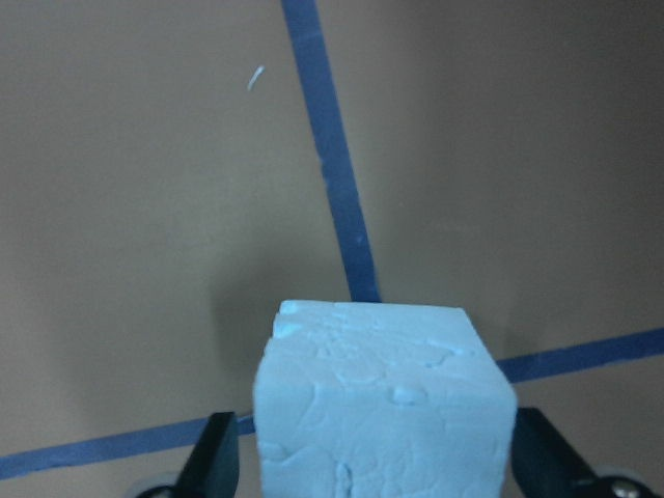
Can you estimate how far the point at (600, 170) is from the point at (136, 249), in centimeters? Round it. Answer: 15
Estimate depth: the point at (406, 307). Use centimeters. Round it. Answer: 16
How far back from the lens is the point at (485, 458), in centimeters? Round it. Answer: 11
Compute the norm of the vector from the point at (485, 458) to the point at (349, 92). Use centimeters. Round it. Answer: 11
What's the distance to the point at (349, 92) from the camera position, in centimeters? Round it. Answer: 15
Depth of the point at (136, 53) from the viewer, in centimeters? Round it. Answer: 15
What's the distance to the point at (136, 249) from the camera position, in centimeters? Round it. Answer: 16
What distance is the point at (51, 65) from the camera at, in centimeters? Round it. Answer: 15
